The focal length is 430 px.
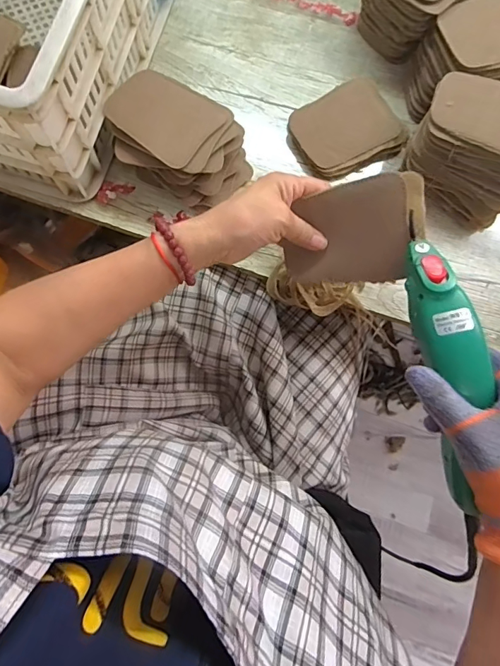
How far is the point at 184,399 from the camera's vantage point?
1.587 ft

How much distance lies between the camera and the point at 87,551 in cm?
19.0

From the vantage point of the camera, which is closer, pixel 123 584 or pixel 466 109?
pixel 123 584

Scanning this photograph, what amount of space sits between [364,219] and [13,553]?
32.5cm

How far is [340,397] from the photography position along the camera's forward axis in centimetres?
53.4

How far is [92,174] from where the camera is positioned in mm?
462

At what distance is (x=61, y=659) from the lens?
17.2 centimetres

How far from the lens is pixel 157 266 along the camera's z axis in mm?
337

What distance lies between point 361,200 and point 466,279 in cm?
21.0

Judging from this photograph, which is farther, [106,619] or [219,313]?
[219,313]

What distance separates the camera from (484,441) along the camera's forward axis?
300mm

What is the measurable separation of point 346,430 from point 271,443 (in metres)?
0.112

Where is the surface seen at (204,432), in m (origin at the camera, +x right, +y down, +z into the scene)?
(-0.048, 0.100, 0.453)

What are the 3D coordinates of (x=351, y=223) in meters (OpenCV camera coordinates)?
(0.087, -0.097, 0.367)

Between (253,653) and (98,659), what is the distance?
78 millimetres

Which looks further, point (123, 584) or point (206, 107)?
point (206, 107)

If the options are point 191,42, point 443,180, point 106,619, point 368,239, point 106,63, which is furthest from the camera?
point 191,42

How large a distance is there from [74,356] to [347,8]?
0.564 metres

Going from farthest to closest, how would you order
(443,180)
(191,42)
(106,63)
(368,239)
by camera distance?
(191,42) → (443,180) → (106,63) → (368,239)

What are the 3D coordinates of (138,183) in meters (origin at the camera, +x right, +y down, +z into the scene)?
(-0.132, -0.178, 0.483)

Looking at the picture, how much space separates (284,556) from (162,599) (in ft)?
0.268

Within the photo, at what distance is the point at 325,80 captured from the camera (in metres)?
0.517

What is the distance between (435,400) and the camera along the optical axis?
1.027 feet
